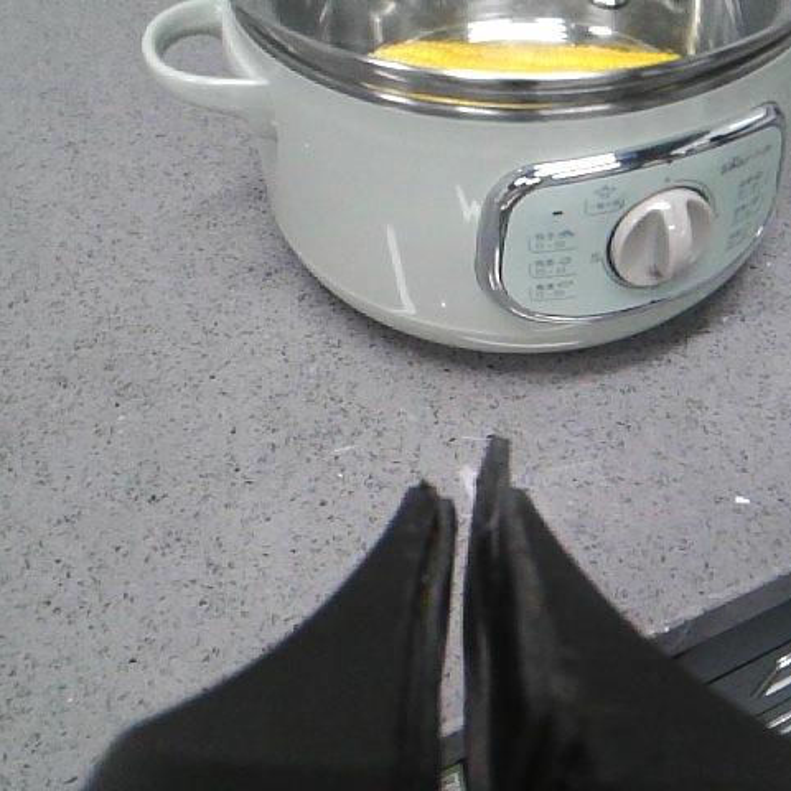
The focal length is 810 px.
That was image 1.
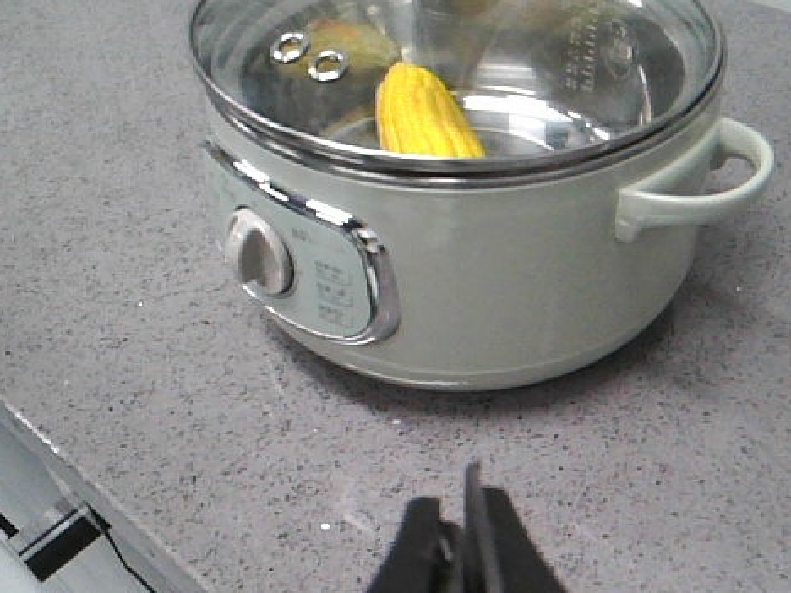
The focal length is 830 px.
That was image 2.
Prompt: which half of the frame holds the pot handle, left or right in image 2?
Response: right

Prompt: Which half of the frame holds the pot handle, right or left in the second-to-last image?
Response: left

